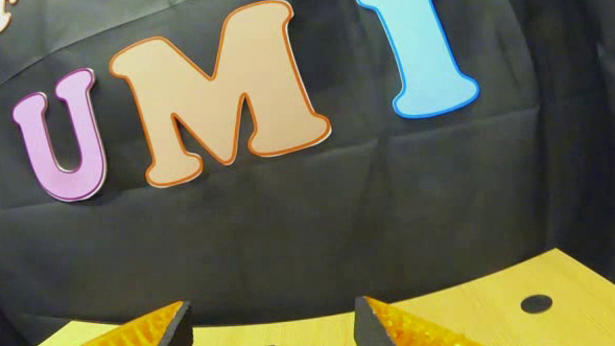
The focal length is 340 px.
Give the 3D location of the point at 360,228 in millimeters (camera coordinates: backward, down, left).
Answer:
(-592, 108, -95)

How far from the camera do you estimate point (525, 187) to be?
1.884ft

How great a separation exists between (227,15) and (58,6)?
448 millimetres

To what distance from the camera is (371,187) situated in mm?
584

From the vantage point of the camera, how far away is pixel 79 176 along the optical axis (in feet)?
1.96

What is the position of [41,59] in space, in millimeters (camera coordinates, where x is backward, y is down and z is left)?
(-573, -308, 596)

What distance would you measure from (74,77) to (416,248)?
77.5 cm

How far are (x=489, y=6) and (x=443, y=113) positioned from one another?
280 millimetres

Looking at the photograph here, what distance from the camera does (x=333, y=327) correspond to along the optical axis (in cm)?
54.6

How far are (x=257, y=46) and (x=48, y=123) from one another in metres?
0.49

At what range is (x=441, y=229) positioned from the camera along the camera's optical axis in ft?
1.93

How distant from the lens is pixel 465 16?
21.44 inches

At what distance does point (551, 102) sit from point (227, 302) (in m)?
0.79

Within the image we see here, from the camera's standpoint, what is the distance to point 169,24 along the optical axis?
0.56 meters

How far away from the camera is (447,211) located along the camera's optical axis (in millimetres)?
583

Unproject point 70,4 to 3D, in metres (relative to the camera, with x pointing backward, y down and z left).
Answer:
(-0.559, -0.450, 0.522)

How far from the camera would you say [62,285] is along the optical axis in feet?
2.07

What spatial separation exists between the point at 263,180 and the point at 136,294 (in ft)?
1.31
